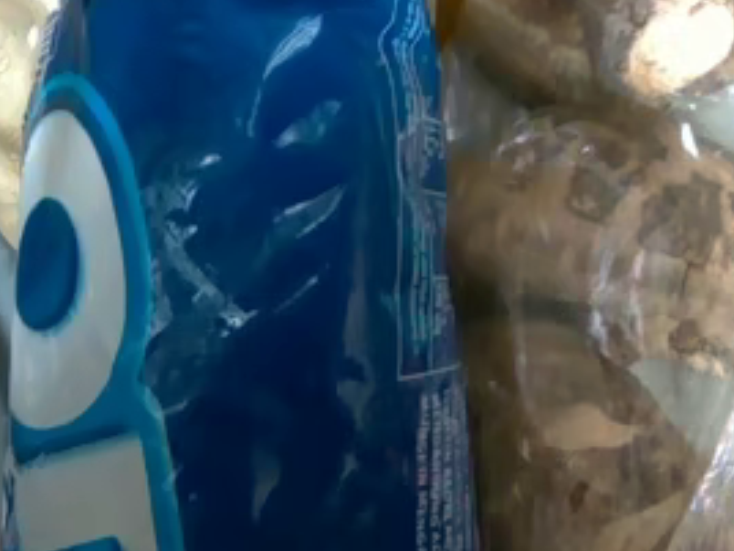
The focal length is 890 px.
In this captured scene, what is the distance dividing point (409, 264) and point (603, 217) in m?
0.037

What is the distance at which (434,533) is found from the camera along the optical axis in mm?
76

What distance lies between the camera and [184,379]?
7.1 centimetres

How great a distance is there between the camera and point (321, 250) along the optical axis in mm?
72

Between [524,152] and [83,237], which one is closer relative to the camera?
[83,237]

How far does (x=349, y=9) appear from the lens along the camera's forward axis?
75mm

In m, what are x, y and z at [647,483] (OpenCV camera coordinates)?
(0.033, 0.024, 0.104)

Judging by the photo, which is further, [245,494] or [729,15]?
[729,15]

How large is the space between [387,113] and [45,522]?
0.149 feet

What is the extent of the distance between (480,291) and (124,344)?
1.86 inches

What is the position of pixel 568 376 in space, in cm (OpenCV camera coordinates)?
(2.4, 1.2, 10.5)

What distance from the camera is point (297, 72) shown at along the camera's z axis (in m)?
0.074

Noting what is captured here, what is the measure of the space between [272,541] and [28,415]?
2.5 centimetres

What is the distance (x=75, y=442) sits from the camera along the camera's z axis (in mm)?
74

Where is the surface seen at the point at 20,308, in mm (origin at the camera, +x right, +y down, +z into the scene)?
(-31, 3, 79)

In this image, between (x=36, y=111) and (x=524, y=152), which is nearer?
(x=36, y=111)

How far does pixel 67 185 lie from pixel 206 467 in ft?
0.091

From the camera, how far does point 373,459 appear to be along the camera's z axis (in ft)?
0.237

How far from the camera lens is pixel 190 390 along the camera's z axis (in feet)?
0.233

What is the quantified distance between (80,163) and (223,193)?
0.014 metres

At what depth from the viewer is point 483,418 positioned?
0.346 ft
